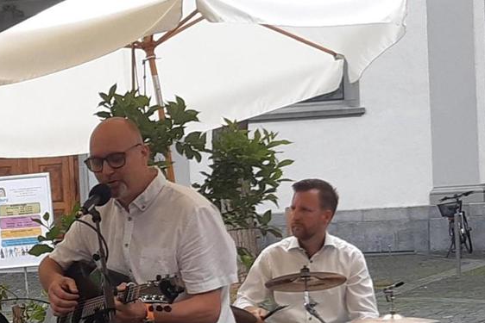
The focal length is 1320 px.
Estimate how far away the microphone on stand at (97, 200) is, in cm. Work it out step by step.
Opposite edges: (80, 211), (112, 194)
Actual size ≈ 13.5 cm
Size in the image = √((112 − 80)² + (211 − 194)²) = 36 px
Depth = focal length × actual size / size in the image = 1320 × 13.5 / 36 = 495.0 cm
